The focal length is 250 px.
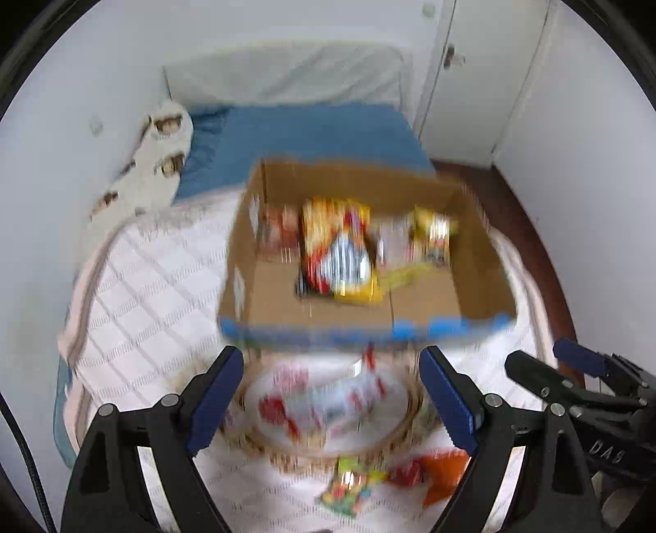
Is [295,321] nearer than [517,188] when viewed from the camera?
Yes

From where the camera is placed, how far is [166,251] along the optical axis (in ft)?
1.11

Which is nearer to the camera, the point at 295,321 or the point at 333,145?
the point at 295,321

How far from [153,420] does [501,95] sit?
233.9 cm

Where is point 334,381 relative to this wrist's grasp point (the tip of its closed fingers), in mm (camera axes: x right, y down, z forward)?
(3, 99, 176)

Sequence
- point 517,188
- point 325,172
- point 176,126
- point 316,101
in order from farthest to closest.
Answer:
point 517,188
point 316,101
point 176,126
point 325,172

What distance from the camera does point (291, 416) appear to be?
284 millimetres

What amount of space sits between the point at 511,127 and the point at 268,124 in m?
1.97

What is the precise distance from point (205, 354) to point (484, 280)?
1.327 ft

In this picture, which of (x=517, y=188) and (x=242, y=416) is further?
(x=517, y=188)

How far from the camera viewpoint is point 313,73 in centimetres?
114.4

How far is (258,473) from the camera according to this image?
25.4cm

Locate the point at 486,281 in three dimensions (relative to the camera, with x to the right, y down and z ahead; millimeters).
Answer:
(224, 4, 316)

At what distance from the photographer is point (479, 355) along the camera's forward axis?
339 mm

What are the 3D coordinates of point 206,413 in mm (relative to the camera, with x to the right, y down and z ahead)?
(-45, 48, 71)

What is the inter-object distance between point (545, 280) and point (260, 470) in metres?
2.04

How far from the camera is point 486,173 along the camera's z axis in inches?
73.34

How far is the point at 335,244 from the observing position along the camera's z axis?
0.35m

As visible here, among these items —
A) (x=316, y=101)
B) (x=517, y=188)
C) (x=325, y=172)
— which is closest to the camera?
(x=325, y=172)

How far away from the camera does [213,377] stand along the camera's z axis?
3.30 inches

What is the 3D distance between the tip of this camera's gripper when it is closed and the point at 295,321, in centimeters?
20.4

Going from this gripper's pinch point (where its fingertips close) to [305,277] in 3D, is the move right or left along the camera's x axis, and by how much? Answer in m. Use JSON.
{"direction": "left", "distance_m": 0.036}

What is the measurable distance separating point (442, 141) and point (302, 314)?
2.05 metres

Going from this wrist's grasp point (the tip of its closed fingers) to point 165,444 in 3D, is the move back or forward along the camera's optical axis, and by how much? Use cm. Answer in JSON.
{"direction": "back", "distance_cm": 8.1}

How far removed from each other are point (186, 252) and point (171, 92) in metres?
1.59

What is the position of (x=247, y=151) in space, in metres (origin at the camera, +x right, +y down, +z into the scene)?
(-0.397, -0.594, 1.030)

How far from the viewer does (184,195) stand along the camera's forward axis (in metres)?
0.90
